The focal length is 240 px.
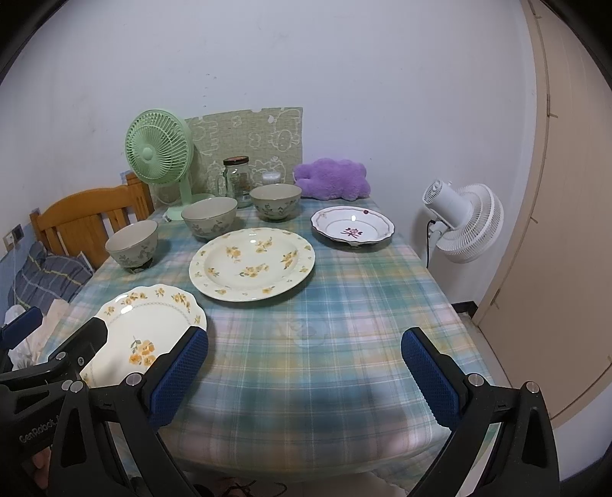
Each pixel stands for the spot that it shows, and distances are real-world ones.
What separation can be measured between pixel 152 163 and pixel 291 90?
0.45 metres

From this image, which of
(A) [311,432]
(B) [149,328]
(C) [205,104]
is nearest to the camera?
(A) [311,432]

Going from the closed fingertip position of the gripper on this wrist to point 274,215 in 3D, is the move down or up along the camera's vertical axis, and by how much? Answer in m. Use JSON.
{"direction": "up", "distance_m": 0.145}

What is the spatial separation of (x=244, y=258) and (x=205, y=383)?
0.805 feet

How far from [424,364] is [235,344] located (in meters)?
0.24

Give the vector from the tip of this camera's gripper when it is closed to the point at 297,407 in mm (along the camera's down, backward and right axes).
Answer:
(113, -81, -8)

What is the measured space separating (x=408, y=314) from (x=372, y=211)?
0.30 m

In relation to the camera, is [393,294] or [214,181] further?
[214,181]

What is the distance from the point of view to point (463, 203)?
1.991 ft

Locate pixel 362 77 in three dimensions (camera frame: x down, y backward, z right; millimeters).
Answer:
(-574, -552, 179)

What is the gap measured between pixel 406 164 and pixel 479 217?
312mm

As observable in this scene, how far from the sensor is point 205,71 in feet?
1.66

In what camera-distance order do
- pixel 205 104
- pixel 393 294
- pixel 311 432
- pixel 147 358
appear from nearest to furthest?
pixel 311 432 < pixel 147 358 < pixel 393 294 < pixel 205 104

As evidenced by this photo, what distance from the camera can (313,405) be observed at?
0.21 metres

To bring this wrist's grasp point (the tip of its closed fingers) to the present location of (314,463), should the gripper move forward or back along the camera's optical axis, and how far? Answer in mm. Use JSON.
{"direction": "forward", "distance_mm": 29}

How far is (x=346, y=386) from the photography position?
9.05 inches

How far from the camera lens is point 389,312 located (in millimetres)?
320

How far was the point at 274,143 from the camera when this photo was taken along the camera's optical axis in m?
0.67

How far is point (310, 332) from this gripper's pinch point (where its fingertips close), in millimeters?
175

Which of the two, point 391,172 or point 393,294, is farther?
point 391,172

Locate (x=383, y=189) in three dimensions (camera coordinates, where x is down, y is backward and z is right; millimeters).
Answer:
(-256, -777, 279)

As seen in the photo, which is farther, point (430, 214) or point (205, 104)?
point (430, 214)

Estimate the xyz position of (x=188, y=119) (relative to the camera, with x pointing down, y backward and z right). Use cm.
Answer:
(-46.0, -59.3, -37.5)

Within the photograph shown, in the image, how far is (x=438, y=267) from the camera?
997 mm

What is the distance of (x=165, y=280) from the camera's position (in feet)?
1.24

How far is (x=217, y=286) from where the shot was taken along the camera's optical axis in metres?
0.32

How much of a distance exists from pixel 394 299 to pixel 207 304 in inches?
11.26
